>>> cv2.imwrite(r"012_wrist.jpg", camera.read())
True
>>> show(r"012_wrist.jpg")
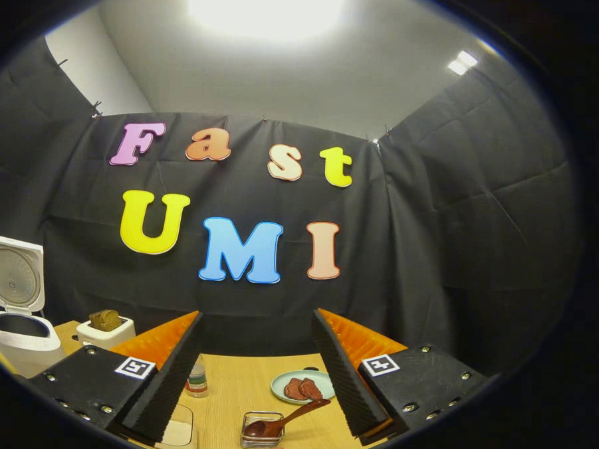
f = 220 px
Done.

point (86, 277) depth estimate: 0.563 m
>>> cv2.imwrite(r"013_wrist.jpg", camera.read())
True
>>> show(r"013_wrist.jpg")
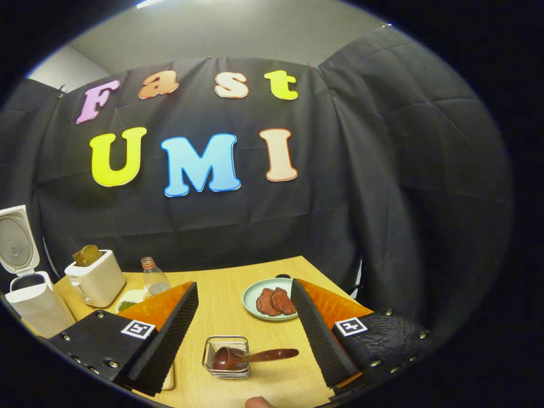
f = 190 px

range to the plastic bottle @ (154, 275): 0.317 m
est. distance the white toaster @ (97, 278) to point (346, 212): 1.048 m
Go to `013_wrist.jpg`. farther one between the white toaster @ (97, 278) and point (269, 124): Point (269, 124)
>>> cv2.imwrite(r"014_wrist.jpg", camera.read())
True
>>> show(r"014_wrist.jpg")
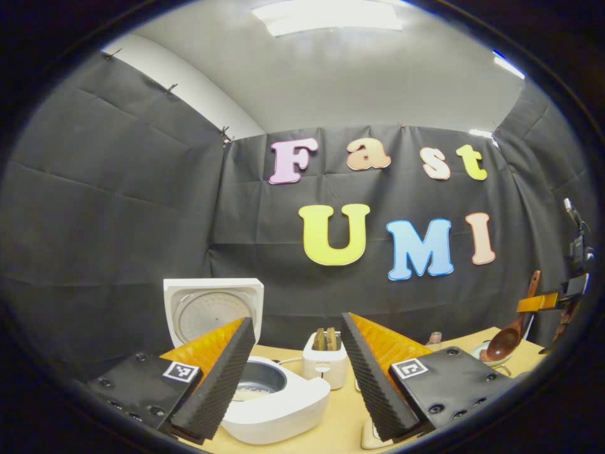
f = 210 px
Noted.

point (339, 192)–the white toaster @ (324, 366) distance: 0.904 m
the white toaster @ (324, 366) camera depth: 0.438 m
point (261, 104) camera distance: 2.472 m
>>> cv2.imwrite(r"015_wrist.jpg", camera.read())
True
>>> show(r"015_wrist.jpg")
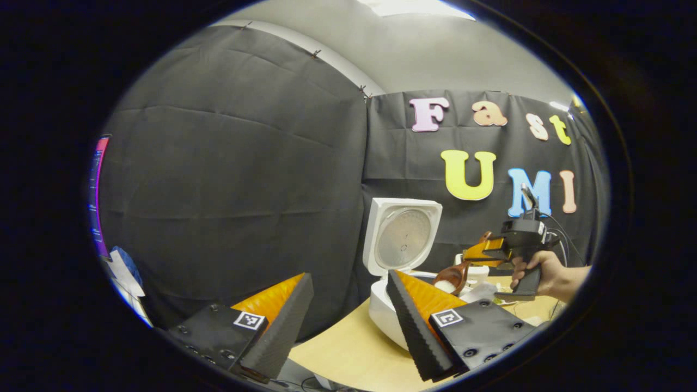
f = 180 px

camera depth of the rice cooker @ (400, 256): 0.512 m
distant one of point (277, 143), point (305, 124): Point (305, 124)
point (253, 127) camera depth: 0.562 m
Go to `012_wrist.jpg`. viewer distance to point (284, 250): 0.928 m
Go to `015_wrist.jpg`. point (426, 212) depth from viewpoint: 0.487 m
